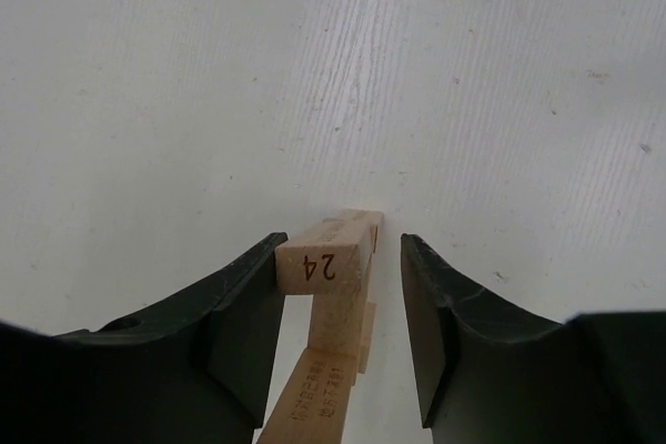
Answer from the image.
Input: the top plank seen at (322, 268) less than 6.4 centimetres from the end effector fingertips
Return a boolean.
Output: true
